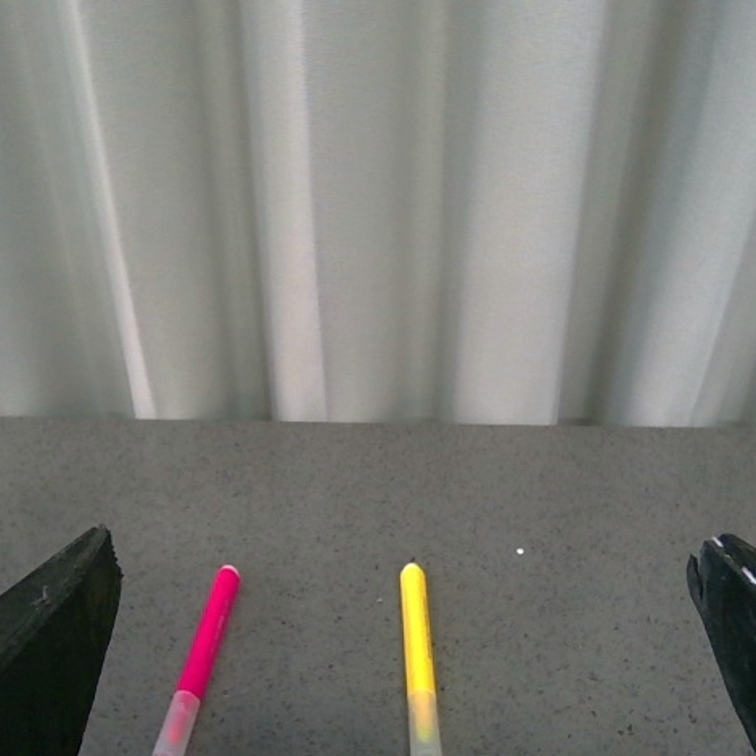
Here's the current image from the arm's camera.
### Based on the wrist camera, what up or down move of the end effector aligns it with the pink pen?
A. up 10.4 inches
B. down 10.4 inches
B

### The pink pen: how far in front of the fingers, along the direction the hand points?
A. 0.8 inches
B. 5.8 inches
C. 1.5 inches
D. 3.0 inches
B

